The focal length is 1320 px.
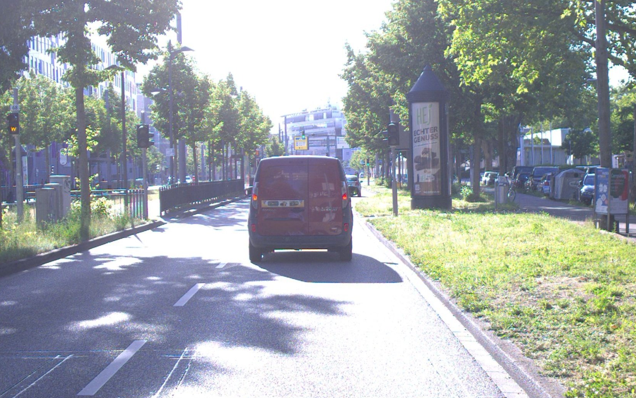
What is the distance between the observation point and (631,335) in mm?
10864

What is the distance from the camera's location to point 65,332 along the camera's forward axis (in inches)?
490

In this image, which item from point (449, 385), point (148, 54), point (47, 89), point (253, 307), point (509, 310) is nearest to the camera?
point (449, 385)

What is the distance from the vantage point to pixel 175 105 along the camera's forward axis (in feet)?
177

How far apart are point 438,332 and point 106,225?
17048 mm

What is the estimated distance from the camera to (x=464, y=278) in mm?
16390

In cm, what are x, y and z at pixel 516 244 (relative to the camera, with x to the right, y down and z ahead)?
(334, 77, 2215)

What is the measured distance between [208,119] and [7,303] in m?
39.8

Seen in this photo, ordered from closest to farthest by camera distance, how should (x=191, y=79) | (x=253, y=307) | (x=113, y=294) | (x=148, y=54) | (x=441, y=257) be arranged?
(x=253, y=307) < (x=113, y=294) < (x=441, y=257) < (x=148, y=54) < (x=191, y=79)

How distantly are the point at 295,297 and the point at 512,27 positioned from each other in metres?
18.6

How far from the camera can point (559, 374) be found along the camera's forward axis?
911 cm

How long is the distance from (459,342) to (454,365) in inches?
53.9

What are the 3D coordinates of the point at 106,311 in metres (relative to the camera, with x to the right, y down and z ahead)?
(-2.30, 1.22, 14.34)

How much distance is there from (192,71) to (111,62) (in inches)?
805

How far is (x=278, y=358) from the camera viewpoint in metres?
10.7

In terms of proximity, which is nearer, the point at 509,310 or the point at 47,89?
the point at 509,310

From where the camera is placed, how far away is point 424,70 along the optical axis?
52.0 metres

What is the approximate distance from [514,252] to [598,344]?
10261mm

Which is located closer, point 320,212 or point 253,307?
point 253,307

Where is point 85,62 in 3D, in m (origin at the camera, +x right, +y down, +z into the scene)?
(-5.92, -3.45, 33.63)

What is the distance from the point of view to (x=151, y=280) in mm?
18348

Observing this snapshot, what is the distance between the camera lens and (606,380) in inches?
339

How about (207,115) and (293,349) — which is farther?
(207,115)
